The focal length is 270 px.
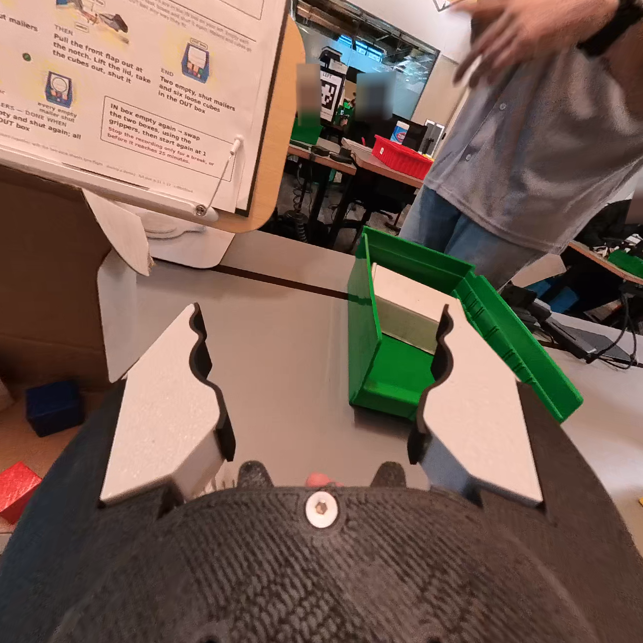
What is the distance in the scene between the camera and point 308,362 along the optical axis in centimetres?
32.0

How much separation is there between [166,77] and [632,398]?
89.2 centimetres

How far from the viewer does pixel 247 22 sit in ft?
0.91

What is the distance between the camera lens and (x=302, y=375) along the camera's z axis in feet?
1.00

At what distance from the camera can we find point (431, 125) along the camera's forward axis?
287.1cm

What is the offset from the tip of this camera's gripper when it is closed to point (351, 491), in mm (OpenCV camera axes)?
(6, 47, -100)

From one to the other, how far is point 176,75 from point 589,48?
1.972 feet

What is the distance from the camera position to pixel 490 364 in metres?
0.09

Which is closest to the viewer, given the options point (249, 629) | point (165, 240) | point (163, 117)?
point (249, 629)

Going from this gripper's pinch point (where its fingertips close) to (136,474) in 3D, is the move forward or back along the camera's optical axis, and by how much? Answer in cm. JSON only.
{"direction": "back", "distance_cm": 9.4}

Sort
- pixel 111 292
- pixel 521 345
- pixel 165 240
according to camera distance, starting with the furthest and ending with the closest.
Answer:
pixel 165 240 > pixel 521 345 > pixel 111 292

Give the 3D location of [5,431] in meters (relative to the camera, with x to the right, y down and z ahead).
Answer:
(-0.218, 0.075, 0.186)

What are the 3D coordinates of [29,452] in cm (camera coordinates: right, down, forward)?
(-19.7, 8.8, 18.2)

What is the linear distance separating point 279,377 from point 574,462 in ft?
0.84

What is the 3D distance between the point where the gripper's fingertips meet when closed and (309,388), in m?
0.17

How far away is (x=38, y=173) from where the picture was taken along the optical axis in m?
0.26

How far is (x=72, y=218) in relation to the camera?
0.438 feet

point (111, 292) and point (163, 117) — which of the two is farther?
point (163, 117)

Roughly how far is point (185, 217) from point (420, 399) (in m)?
0.33

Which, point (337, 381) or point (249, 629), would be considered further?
point (337, 381)

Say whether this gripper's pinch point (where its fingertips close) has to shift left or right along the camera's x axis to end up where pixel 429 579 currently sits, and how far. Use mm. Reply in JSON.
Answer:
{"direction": "right", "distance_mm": 17}

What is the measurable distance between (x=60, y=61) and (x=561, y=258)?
137.01 inches

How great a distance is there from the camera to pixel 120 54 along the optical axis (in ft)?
0.86

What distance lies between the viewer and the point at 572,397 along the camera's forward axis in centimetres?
26.1

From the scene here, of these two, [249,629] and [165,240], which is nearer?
[249,629]

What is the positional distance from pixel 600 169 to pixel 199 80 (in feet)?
2.44

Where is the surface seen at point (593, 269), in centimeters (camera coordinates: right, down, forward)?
(252.3, -48.5, 249.8)
